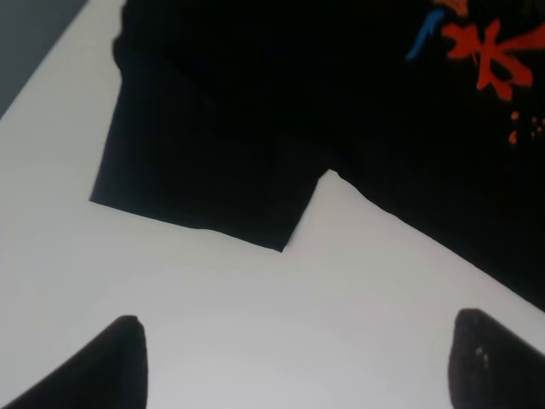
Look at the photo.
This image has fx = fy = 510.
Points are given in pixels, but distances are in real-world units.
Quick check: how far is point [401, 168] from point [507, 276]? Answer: Just about 10.0 cm.
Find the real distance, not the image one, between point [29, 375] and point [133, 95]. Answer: They're about 23.3 cm apart.
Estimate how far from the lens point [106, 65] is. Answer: 42.0 cm.
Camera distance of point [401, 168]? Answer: About 36.3 cm from the camera.
